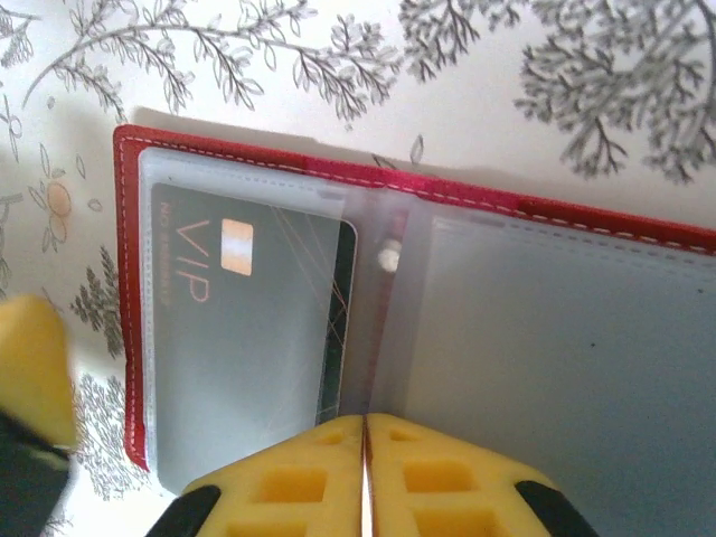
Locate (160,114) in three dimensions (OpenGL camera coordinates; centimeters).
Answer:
(-5.1, 3.9, -11.1)

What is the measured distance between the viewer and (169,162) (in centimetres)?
11.1

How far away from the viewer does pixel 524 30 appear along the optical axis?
0.069 m

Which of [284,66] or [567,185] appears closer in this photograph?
[567,185]

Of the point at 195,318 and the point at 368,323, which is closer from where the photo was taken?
the point at 368,323

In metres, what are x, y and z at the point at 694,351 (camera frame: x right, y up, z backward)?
(0.051, -0.013, -0.067)

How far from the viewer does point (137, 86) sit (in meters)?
0.113

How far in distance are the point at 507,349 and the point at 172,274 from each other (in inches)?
3.46

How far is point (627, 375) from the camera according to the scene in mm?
72

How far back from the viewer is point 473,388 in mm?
85

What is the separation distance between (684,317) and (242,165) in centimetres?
9.0

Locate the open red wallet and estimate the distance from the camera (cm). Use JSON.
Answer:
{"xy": [559, 206], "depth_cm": 7.1}

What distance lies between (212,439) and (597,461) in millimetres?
99

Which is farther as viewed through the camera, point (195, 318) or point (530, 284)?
point (195, 318)

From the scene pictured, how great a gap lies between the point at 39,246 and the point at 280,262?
0.356ft

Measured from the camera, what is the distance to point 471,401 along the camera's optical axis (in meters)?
0.086

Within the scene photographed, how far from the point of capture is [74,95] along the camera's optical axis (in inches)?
4.97

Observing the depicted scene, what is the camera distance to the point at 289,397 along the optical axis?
10.7 centimetres
